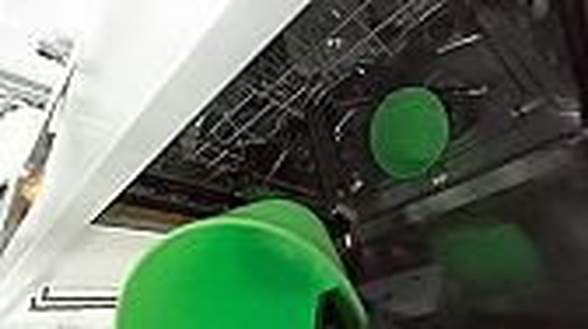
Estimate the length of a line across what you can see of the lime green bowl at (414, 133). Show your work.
Physical size ≈ 16.2 cm
Edge pixels: (372, 133), (446, 133)
Size in pixels = 446 - 372 = 74 px
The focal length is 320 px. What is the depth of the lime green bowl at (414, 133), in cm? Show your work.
Depth = focal length * physical size / size in pixels = 320 * 16.2 / 74 = 70.1 cm
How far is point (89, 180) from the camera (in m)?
0.311
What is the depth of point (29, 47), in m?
0.877
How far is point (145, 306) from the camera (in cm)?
11.3
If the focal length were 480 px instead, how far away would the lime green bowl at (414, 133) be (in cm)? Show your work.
Depth = focal length * physical size / size in pixels = 480 * 16.2 / 74 = 105.1 cm
